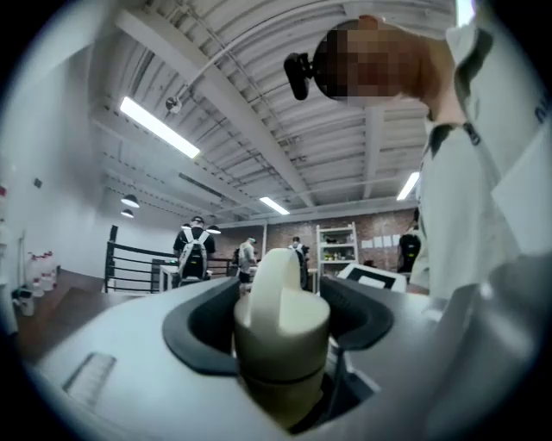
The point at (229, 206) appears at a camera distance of fourteen feet.
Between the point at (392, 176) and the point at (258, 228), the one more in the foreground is the point at (392, 176).
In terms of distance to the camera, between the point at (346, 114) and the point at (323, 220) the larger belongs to the point at (323, 220).
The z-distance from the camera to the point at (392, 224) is ten feet.
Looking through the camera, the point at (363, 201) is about ten feet away.
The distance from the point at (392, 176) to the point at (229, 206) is sixteen feet.
